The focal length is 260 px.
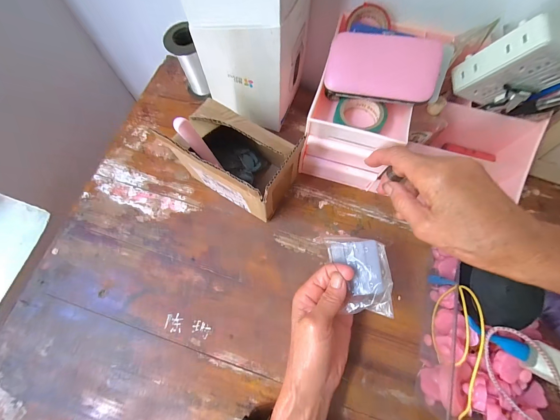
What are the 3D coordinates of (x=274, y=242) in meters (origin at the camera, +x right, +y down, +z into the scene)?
(-0.008, 0.042, 0.341)

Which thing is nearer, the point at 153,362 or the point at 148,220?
the point at 153,362

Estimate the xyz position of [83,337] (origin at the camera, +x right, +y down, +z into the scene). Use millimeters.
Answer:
(-233, 151, 307)

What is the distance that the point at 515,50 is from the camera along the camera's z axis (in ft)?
0.791

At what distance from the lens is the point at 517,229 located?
0.602ft

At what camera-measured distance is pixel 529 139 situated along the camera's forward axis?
0.310 metres

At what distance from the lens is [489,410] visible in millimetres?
244

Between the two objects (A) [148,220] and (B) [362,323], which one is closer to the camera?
(B) [362,323]

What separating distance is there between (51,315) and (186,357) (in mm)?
173

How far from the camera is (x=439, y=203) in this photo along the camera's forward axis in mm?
202

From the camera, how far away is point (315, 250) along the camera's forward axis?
34.0 centimetres

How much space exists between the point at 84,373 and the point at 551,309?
49.8 cm

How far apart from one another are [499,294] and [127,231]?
43.7 centimetres

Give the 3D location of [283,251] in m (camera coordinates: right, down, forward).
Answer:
(0.005, 0.054, 0.339)

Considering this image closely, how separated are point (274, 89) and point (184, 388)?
14.30 inches

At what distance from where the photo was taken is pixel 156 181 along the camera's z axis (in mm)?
370

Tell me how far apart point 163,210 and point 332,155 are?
0.780 feet

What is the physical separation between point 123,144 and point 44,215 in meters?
0.289

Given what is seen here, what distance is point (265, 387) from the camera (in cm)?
29.4

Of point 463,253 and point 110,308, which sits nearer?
point 463,253

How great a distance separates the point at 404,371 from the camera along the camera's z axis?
0.970 feet
